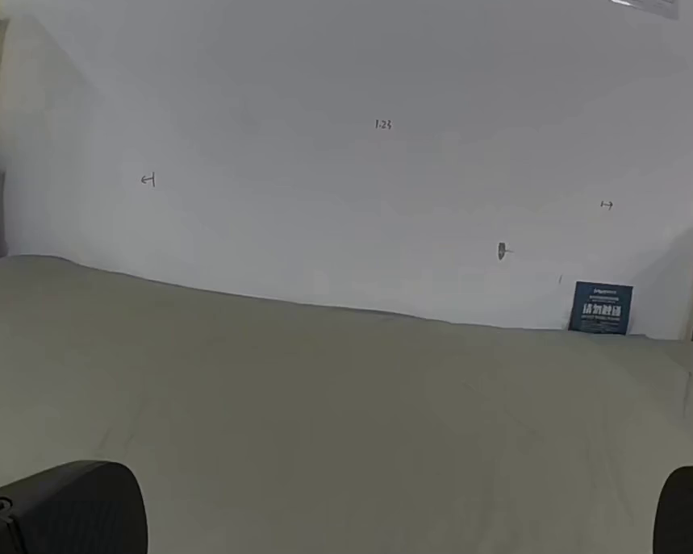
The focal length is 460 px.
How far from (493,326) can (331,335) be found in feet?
1.36

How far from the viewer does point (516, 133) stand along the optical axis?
1045 mm

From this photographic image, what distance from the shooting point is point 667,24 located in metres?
0.90

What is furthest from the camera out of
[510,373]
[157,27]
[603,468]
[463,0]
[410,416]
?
[157,27]

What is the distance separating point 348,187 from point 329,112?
0.20 m

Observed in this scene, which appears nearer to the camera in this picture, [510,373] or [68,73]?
[510,373]

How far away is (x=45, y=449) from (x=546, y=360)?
35.32 inches

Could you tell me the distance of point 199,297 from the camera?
1.11 meters

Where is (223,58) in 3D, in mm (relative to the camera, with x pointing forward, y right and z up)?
(1103, -339, 568)

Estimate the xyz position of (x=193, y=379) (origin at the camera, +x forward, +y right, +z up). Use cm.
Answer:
(70.3, -24.6, -16.4)

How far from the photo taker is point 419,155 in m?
1.09

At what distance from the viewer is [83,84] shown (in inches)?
46.29

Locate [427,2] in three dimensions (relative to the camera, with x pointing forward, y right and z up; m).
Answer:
(0.995, 0.186, 0.683)

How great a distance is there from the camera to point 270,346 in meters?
0.87

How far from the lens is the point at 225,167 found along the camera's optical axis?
1170 millimetres

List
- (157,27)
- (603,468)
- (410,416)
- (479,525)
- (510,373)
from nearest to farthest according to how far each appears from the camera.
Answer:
1. (479,525)
2. (603,468)
3. (410,416)
4. (510,373)
5. (157,27)

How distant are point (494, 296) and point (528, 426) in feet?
1.82

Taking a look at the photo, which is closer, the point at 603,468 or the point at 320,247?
the point at 603,468

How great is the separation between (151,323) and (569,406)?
2.665ft

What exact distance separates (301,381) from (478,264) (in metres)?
0.60

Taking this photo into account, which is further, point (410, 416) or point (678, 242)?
point (678, 242)

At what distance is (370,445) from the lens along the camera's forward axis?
582 mm

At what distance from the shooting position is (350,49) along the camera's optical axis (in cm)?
105.3
